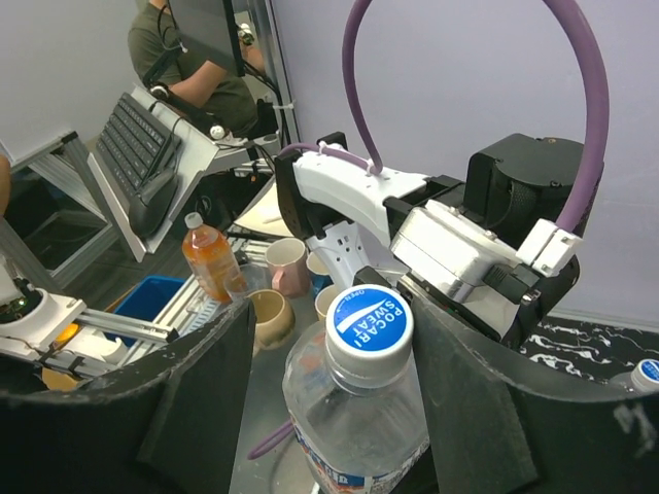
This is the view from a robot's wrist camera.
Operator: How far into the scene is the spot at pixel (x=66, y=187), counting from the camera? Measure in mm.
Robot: 2105
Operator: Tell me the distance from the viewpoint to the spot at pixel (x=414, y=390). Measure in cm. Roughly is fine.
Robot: 14
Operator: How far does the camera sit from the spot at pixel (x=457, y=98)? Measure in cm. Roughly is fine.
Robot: 62
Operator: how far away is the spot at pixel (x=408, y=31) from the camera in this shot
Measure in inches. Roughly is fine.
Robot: 23
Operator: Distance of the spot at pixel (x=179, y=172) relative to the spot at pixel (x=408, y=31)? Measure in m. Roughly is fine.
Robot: 0.39
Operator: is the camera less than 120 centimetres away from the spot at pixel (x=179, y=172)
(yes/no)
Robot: yes
